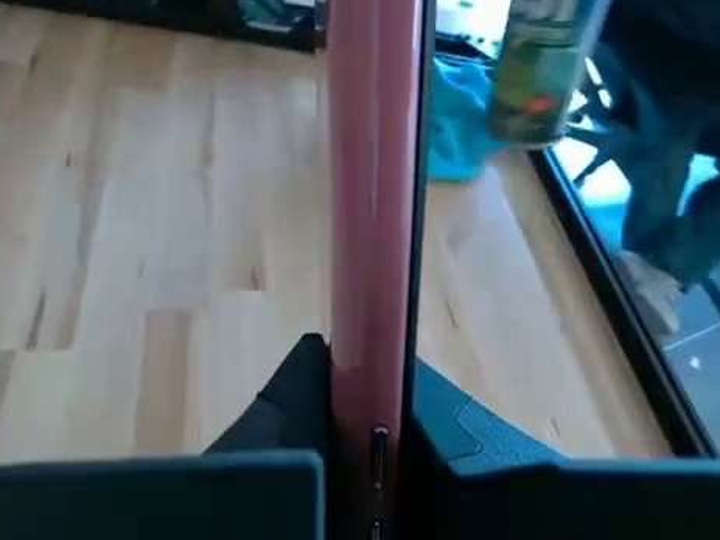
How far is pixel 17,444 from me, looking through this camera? about 27 cm
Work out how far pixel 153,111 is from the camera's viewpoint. about 46 cm
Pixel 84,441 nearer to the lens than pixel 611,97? yes
